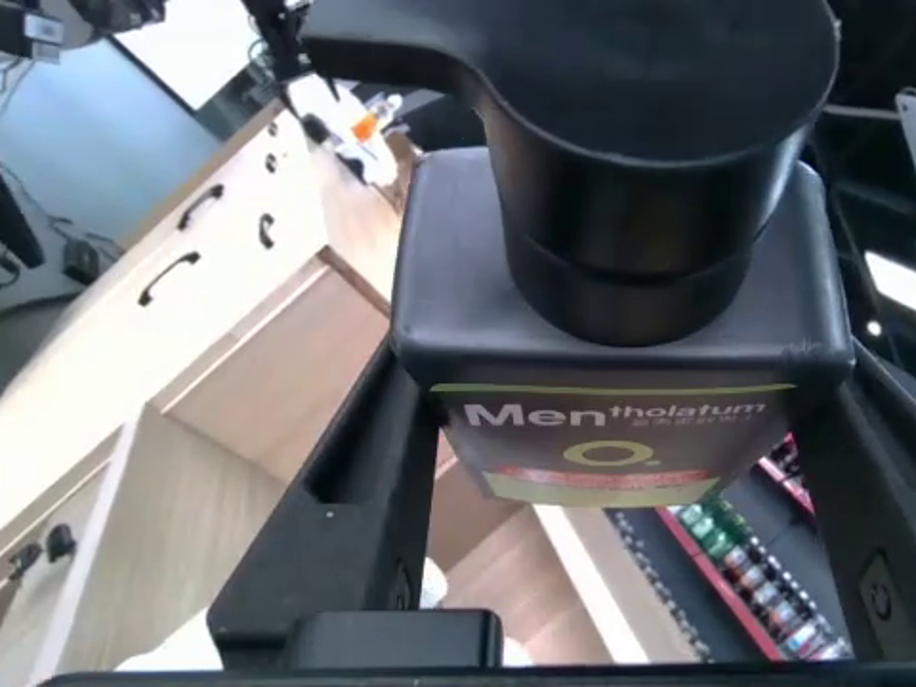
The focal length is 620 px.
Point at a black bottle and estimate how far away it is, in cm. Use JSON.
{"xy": [621, 340], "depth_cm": 8.1}
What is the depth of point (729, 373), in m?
0.09
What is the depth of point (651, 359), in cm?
8.3
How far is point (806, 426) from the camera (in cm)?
10.4
